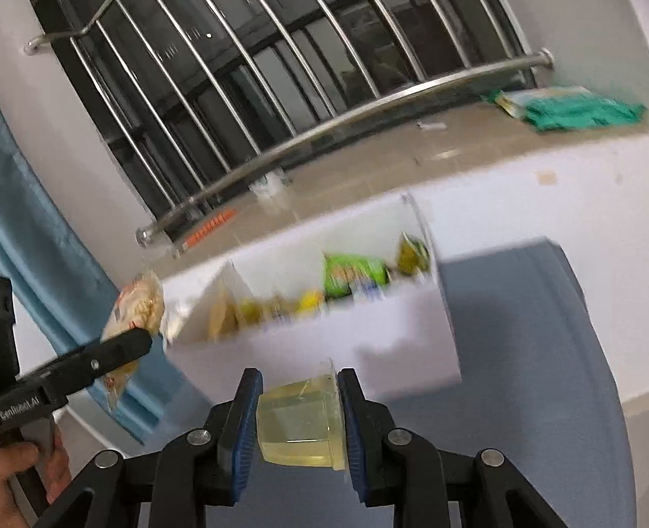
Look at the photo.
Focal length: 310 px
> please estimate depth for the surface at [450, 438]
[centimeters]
21.1 cm or so.
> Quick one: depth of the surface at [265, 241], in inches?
18.4 in, roughly.
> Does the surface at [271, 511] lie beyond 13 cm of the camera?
yes
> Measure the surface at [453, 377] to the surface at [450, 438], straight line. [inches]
Close to 2.3 in.
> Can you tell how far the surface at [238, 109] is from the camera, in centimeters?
The camera is 83.1 cm from the surface at [238, 109].
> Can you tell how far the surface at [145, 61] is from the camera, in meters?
It's 0.759 m away.
